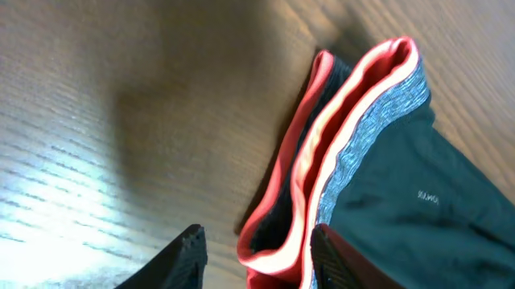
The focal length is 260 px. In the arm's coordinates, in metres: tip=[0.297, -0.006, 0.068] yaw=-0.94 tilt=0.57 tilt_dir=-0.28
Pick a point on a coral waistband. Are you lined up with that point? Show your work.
Coral waistband: at (322, 161)
Spot straight below the gripper: (200, 184)
Error right in the picture ≈ 0.062 m
Error up in the picture ≈ 0.018 m
Picture right, in the arm's axes = (cos(yaw), sin(yaw)) = (cos(-0.94), sin(-0.94)) = (0.590, -0.808)
Picture up, in the arm's axes = (-sin(yaw), cos(yaw)) = (0.808, 0.590)
Move = error right × picture right + error up × picture up = 0.062 × (0.590, -0.808) + 0.018 × (0.808, 0.590) = (0.051, -0.039) m
Target = tip + move = (0.297, -0.006) + (0.051, -0.039) = (0.348, -0.045) m
Distance to move = √(0.051² + (-0.039)²) = 0.064 m
Lined up (within 0.02 m)? 0.064 ≥ 0.02, so no
